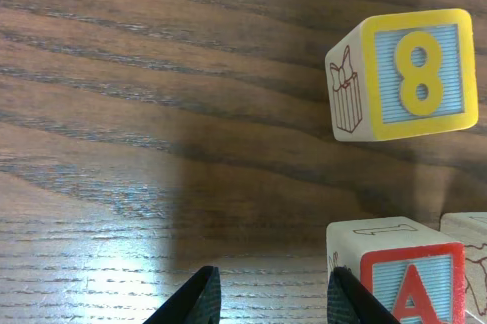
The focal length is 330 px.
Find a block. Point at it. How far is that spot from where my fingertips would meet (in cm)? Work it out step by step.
Where the fingertips would meet: at (268, 283), depth: about 9.5 cm
Block: at (401, 64), depth: about 7.9 cm
Forward = object depth - fingertip depth = 7.9 - 9.5 = -1.6 cm
Right of the fingertips: about 3.2 cm
Down from the fingertips: about -5.9 cm
Distance = sqrt(forward^2 + right^2 + down^2) = sqrt((-1.6)^2 + 3.2^2 + (-5.9)^2) = 6.9 cm
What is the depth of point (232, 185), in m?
0.106
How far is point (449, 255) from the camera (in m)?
0.084
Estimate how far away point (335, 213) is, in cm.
11.2
